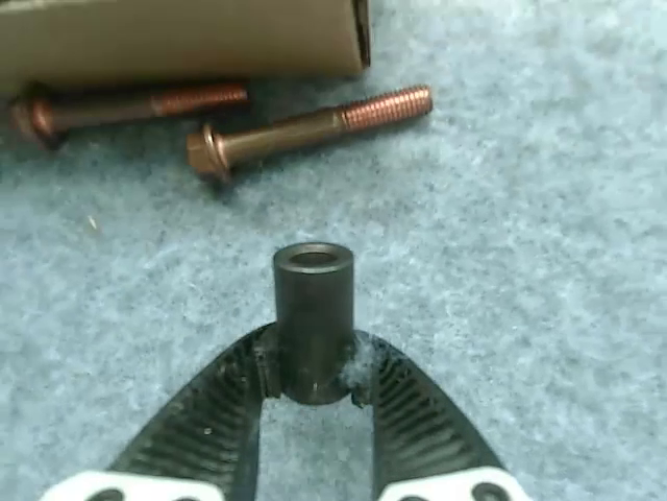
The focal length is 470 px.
[request] How far would I have to move to get from the point at (31, 437) to the dark sleeve at (313, 303) in a straight line? (in cm) Format: JSON
[reply] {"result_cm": 12.3}
[request] How far would I have to move to get from the point at (554, 363) to the point at (134, 248) in a straight line? (in cm) Format: JSON
[reply] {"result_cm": 13.7}
[request] How far would I have to move to get from the point at (204, 474) to the point at (370, 64) in a straight line? (in cm) Format: JSON
[reply] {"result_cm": 12.3}
[request] How far would I have to move to get from the point at (451, 461) to the point at (60, 19) in a straight line? (in cm) Format: JSON
[reply] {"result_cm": 13.0}
[request] Say which is nearer to the lens: the dark sleeve at (313, 303) or the point at (451, 461). Format: JSON
[reply] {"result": "point at (451, 461)"}
[request] What's the depth of the point at (554, 363) in this frame? (in cm) Format: JSON
[reply] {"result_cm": 13.9}
[request] Tell me how far into the scene the point at (204, 474) sits, measured from the camera. (in cm) Format: JSON
[reply] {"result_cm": 7.9}
